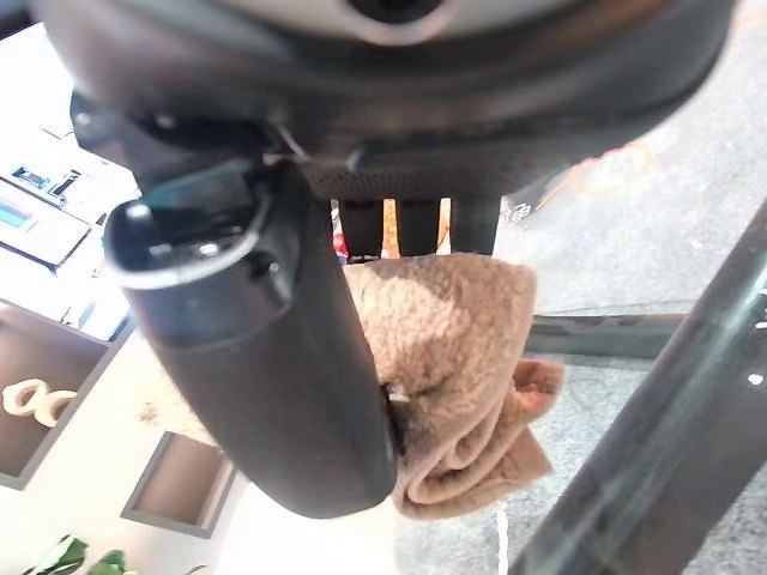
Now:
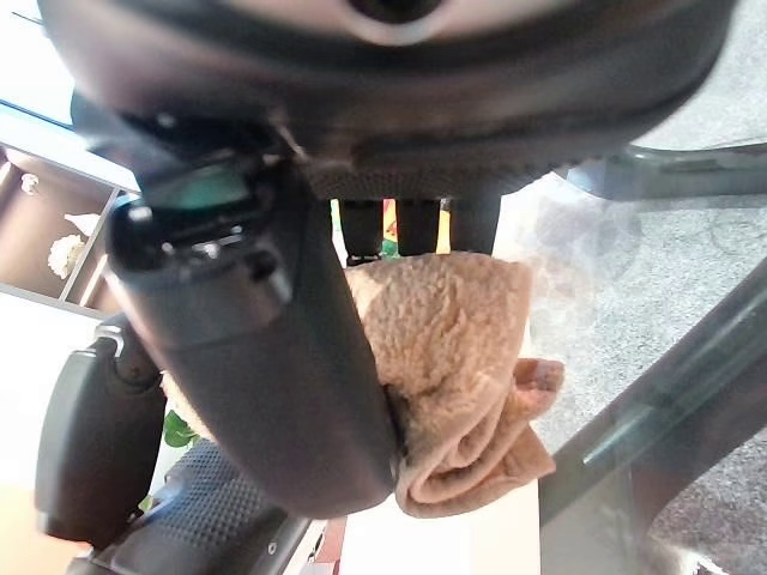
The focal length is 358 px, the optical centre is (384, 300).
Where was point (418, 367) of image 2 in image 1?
moved
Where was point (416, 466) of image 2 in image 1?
moved
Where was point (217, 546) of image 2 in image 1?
out of view
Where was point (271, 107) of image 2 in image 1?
on the gripper
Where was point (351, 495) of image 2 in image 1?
on the gripper
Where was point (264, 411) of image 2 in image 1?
on the gripper
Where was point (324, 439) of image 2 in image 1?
on the gripper
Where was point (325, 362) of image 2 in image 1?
on the gripper
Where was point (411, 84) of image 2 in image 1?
on the gripper
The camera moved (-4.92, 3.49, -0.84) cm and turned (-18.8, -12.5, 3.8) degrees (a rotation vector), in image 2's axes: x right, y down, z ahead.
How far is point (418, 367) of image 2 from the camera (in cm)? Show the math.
Same point in image 1: it moved, so can't triangulate
Estimated depth ≈ 7.7 cm
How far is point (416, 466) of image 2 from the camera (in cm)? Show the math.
Same point in image 1: it moved, so can't triangulate
Estimated depth ≈ 8.1 cm
